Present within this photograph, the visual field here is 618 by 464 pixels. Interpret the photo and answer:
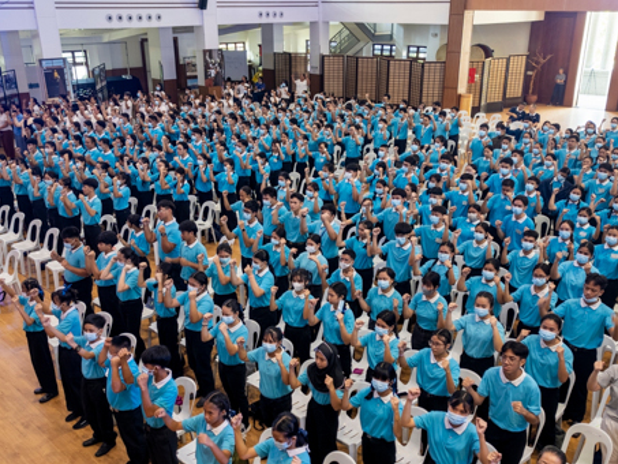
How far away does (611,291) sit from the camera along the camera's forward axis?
6.82 m

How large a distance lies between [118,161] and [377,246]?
19.8 feet

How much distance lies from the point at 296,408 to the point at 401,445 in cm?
101

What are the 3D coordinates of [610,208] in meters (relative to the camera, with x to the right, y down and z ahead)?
(4.36, -0.34, 8.56)

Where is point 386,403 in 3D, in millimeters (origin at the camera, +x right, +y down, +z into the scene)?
(560, 1235, 4208)

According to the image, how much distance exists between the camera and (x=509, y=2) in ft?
55.5

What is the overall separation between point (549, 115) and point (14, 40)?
1785 centimetres

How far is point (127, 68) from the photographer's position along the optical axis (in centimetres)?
2611

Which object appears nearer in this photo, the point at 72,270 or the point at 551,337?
the point at 551,337

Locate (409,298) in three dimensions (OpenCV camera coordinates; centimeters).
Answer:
(105, 69, 613)

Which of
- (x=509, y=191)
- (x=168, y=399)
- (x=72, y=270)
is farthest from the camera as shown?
(x=509, y=191)

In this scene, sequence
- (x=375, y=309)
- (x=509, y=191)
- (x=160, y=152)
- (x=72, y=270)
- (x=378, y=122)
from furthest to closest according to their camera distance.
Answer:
(x=378, y=122) > (x=160, y=152) > (x=509, y=191) > (x=72, y=270) > (x=375, y=309)

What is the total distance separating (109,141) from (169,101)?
6849 millimetres

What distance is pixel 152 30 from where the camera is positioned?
2183 centimetres

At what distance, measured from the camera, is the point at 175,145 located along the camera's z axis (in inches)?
491

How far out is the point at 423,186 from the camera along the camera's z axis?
384 inches

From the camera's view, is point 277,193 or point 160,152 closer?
point 277,193

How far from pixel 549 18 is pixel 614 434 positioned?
911 inches

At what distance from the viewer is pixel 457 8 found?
59.6ft

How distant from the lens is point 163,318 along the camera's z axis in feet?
20.8

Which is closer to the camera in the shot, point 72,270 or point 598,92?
point 72,270

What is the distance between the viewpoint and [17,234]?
10.00 metres

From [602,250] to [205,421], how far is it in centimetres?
497
